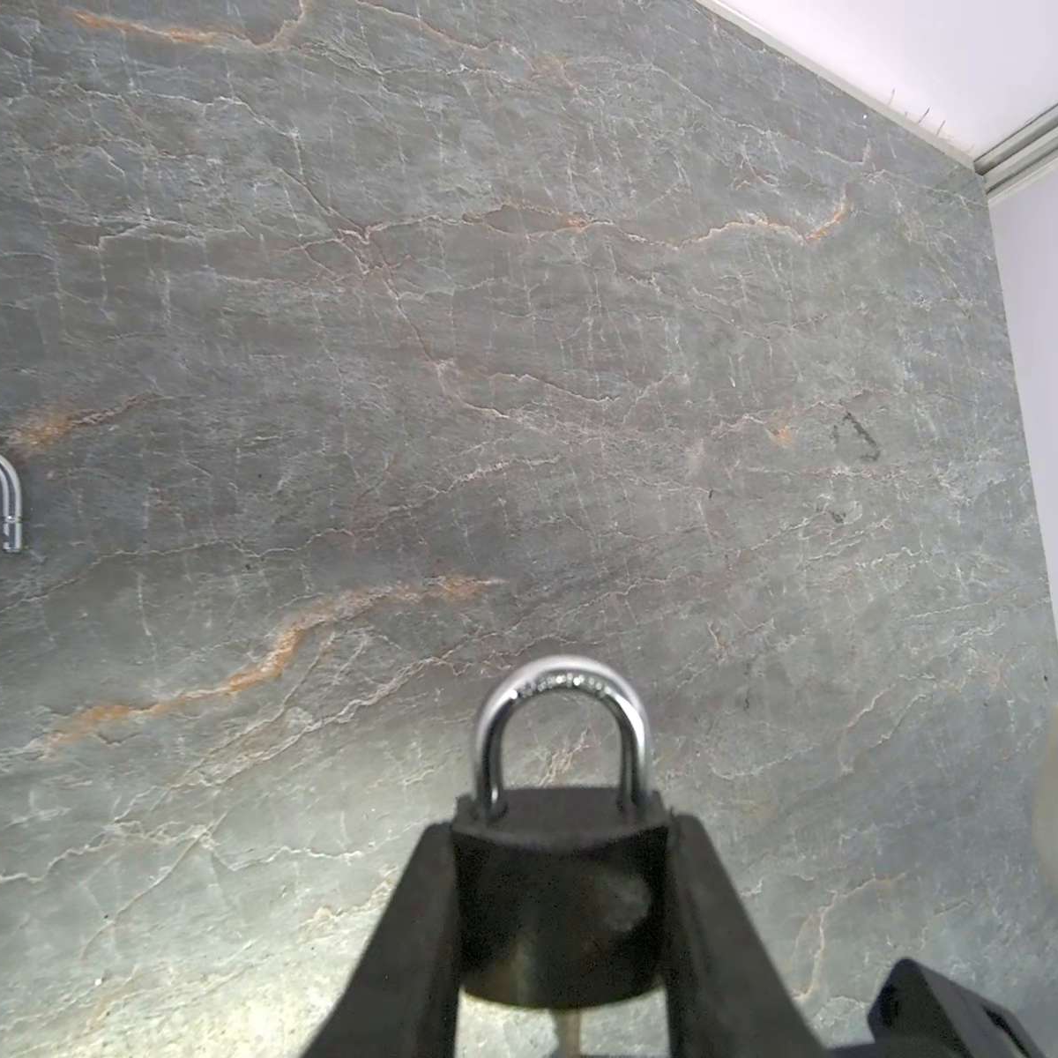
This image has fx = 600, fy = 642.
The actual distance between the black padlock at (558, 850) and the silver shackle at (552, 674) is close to 22 millimeters.
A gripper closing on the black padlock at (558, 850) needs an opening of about 31 millimeters.
